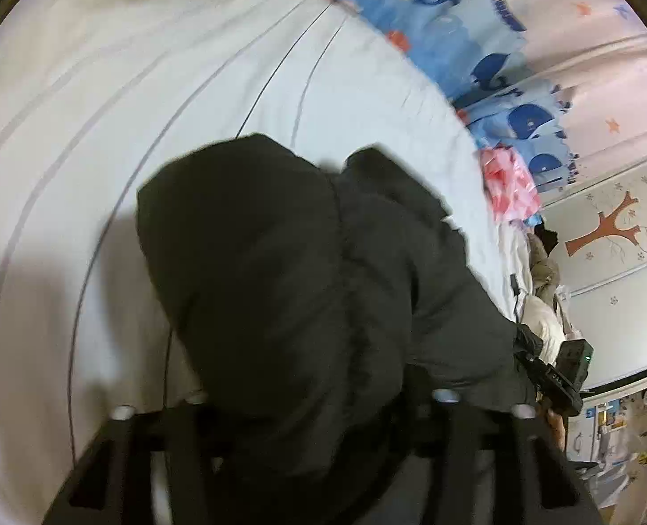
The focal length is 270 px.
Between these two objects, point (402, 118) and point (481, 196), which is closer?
point (402, 118)

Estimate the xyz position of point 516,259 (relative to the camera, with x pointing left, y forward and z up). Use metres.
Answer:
(-0.675, 0.795, 0.021)

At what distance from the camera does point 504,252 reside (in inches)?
29.40

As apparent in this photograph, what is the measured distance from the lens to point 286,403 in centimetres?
6.7

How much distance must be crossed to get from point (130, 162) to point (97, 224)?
0.156 feet

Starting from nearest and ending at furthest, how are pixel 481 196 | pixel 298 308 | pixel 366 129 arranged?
pixel 298 308 → pixel 366 129 → pixel 481 196

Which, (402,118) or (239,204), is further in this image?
(402,118)

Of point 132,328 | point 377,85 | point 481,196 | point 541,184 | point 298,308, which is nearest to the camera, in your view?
point 298,308

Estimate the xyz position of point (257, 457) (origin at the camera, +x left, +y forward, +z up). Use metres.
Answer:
(0.019, 0.065, -0.057)

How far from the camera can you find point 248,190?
0.080 metres

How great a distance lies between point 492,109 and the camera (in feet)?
2.503

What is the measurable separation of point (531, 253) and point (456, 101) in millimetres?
681

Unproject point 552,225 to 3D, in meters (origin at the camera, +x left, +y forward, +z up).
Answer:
(-1.540, 1.359, 0.276)

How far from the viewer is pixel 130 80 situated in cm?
13.9

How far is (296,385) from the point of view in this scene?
0.068 m

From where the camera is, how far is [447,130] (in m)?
0.653

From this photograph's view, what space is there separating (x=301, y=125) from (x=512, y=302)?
0.717 m

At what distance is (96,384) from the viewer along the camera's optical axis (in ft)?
0.280

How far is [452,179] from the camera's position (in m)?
0.558

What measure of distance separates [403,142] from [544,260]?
34.53 inches

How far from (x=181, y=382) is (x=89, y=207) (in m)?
0.108

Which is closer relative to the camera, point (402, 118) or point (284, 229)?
point (284, 229)

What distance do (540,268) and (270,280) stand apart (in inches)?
45.57
